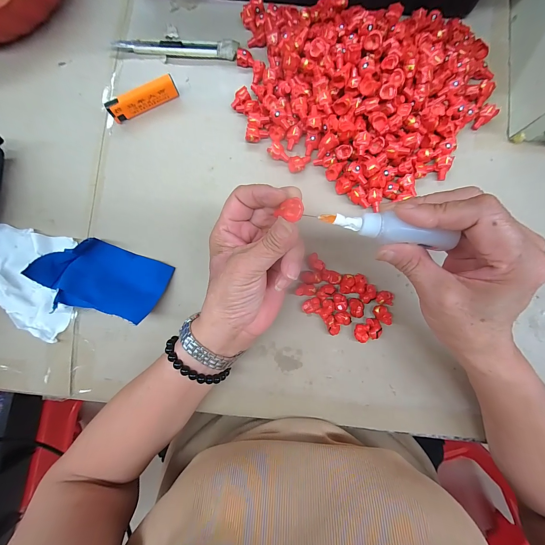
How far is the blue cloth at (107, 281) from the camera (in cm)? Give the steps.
Edge pixels: (28, 265), (165, 290)
Actual span ≈ 14.5 cm
Apparent span = √((165 - 28)² + (290 - 265)²) = 139 px
Focal length ≈ 260 px
Depth = focal length × actual span / apparent span = 260 × 14.5 / 139 = 27.1 cm
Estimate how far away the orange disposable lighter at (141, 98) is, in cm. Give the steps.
Edge pixels: (109, 114), (174, 84)
Actual span ≈ 8.3 cm
Apparent span = √((174 - 109)² + (114 - 84)²) = 72 px
Depth = focal length × actual span / apparent span = 260 × 8.3 / 72 = 30.0 cm
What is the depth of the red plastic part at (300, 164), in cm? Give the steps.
Edge pixels: (288, 160), (310, 160)
Actual span ≈ 2.5 cm
Apparent span = 310 - 288 = 22 px
Depth = focal length × actual span / apparent span = 260 × 2.5 / 22 = 29.5 cm
